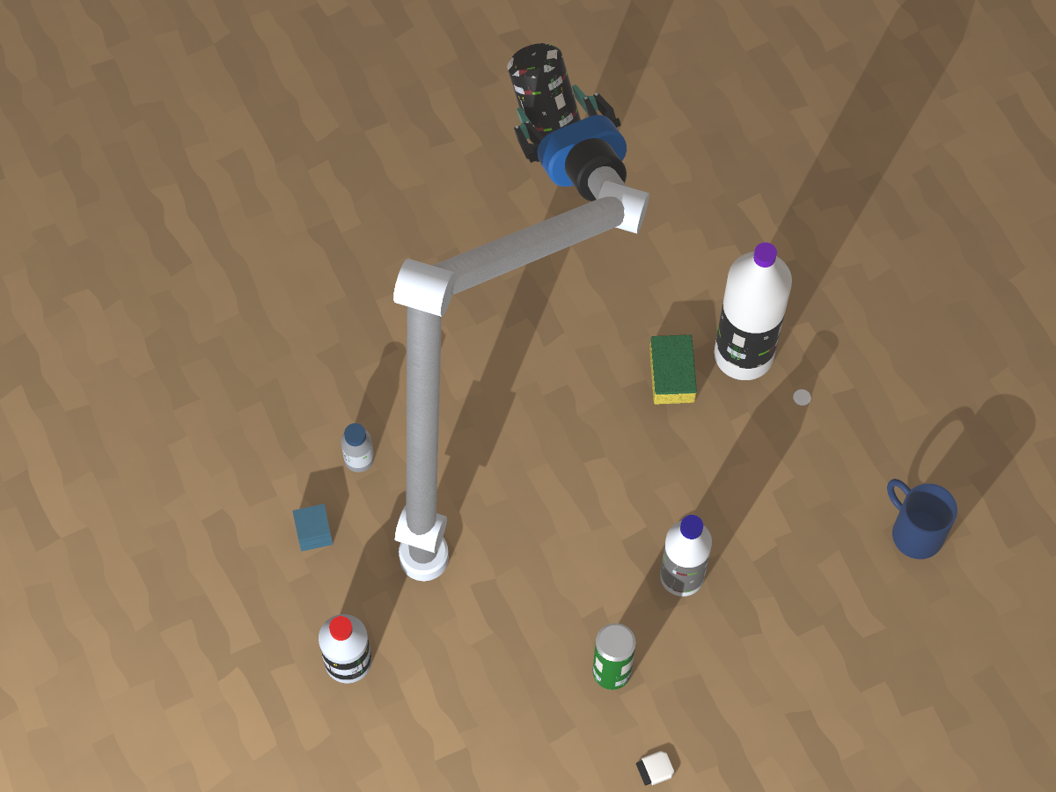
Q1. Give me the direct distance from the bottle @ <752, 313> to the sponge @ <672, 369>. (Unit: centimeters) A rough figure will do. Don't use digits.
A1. twenty centimetres

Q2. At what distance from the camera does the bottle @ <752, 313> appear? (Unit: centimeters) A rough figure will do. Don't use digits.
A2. three hundred four centimetres

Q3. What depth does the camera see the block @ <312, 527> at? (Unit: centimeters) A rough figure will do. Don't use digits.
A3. three hundred nine centimetres

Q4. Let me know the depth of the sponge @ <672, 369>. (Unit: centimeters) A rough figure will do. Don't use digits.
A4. three hundred twenty centimetres

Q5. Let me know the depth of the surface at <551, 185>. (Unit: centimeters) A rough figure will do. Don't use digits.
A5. three hundred thirty-seven centimetres

